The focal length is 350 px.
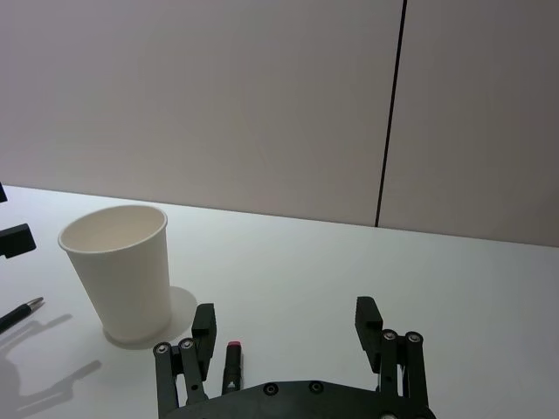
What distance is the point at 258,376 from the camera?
0.294 meters

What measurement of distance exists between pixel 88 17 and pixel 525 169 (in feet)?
1.992

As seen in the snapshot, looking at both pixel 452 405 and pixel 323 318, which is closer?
pixel 452 405

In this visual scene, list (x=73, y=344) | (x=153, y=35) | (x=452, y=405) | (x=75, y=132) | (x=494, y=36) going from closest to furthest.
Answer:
(x=452, y=405), (x=73, y=344), (x=494, y=36), (x=153, y=35), (x=75, y=132)

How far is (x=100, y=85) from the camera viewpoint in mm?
515

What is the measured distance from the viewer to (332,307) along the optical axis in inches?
14.39

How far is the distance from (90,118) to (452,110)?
52.9 centimetres

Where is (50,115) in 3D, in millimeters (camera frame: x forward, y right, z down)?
(561, -374, -155)

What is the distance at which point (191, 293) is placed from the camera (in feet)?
1.259

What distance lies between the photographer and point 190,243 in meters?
0.480

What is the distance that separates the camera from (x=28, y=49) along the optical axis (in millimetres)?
513

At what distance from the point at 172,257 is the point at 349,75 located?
0.323 metres

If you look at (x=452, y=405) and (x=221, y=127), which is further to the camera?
(x=221, y=127)

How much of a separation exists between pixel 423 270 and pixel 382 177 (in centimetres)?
13.7

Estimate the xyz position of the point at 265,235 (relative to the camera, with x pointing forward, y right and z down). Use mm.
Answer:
(493, -18, 36)

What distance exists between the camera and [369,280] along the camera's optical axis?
0.401m

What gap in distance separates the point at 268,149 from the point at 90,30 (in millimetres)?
300

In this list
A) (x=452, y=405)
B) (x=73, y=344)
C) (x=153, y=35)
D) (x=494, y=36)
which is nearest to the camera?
(x=452, y=405)

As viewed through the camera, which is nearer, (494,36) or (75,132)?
(494,36)

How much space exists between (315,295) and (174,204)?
31.8 cm

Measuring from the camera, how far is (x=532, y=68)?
36.7 cm

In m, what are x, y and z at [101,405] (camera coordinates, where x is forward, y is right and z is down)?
(0.268, -0.138, 0.154)

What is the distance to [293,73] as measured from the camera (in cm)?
43.9
